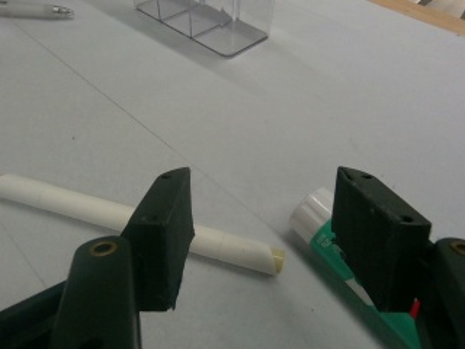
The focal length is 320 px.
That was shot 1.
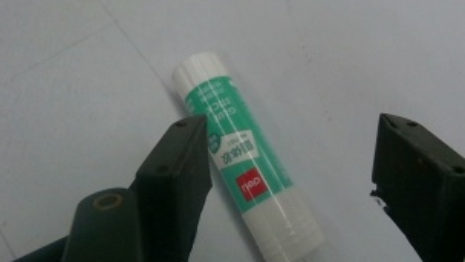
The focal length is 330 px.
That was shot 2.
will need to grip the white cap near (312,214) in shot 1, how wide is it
0.014 meters.

